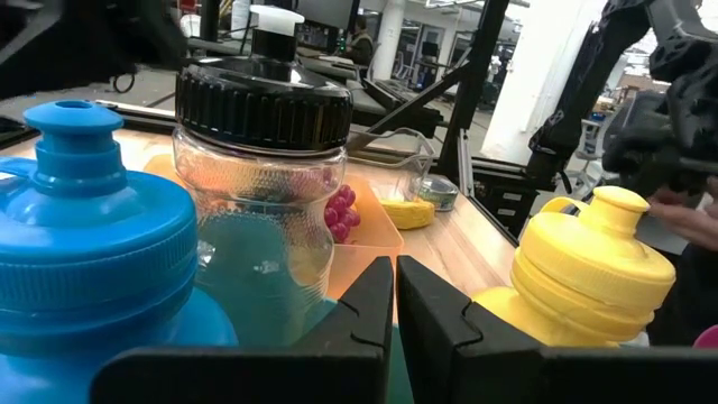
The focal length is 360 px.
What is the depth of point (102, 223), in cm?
7.9
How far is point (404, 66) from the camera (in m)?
4.38
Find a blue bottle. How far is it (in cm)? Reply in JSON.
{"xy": [101, 297], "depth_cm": 7.7}
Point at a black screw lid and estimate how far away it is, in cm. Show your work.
Position in the image: (255, 102)
Edge pixels: (176, 92), (351, 111)
Size in the image = sqrt((351 - 176)^2 + (111 - 92)^2) = 176 px
Actual size ≈ 6.2 cm
Depth = focal length * actual size / size in the image = 360 * 6.2 / 176 = 12.7 cm
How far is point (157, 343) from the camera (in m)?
0.09
